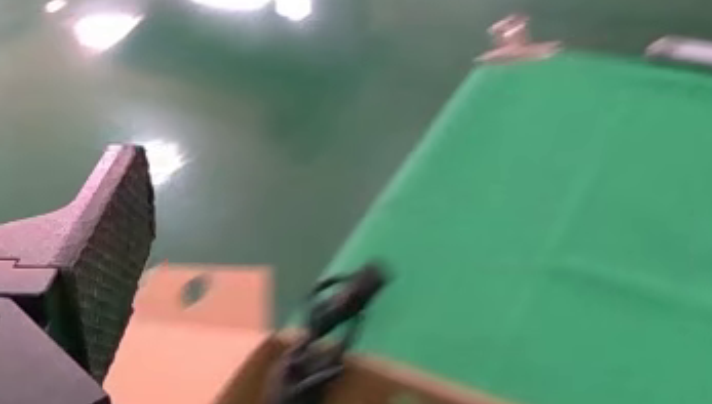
Which object, point (464, 124) or point (470, 238), has more distance to the camera? point (464, 124)
Distance of point (52, 370) relative to point (464, 124)? In mm, please. Digits only. 829
Tell me how far into the scene point (52, 370) sits, measured from the camera. In mm, please. Digits only. 100
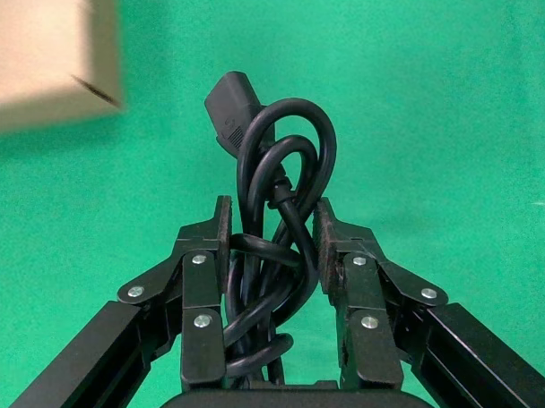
Which object, point (70, 355) or point (89, 90), has more distance to the camera? point (89, 90)
Distance of point (479, 78) relative to point (85, 166)? In mm, please. Digits only. 306
Tell me how far into the scene point (519, 16) sits, measured from the camera. In mm, please. Digits only. 285
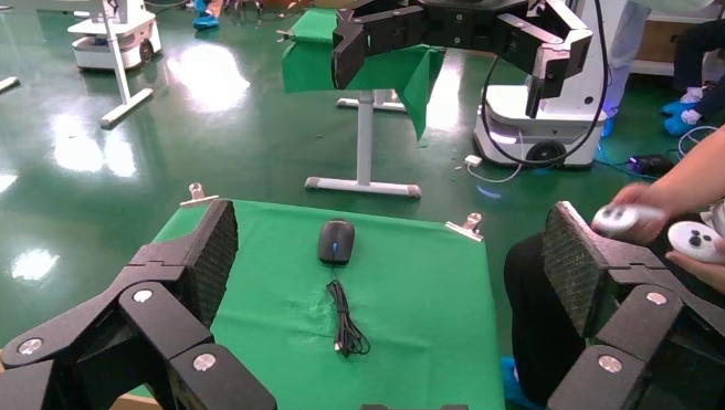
Which object, point (658, 275) or point (501, 135), has more distance to the camera? point (501, 135)
Distance of point (504, 140) relative to point (658, 275)? In mm, please. Digits only. 2862
Tell me how far into the scene point (504, 140) sits, measured from the camera. In mm, please. Digits only. 2845
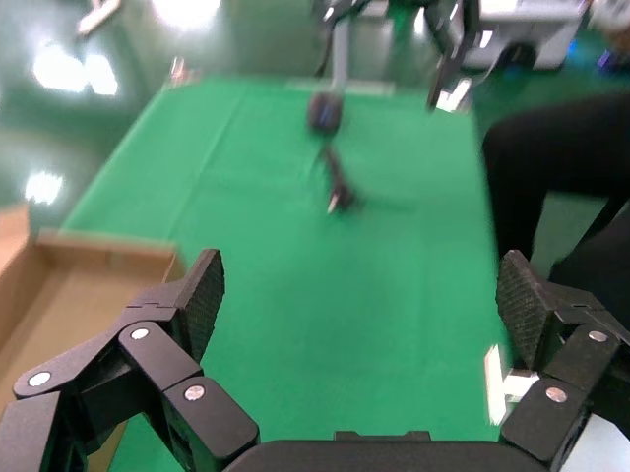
Which object, point (154, 448) or point (31, 320), has more distance to the camera? point (31, 320)
Distance of point (139, 310) relative to point (124, 402)? In mm, please. Digits only. 25
Tell me how far into the scene point (139, 310) sits, measured from the camera. In mm, please. Digits only. 119
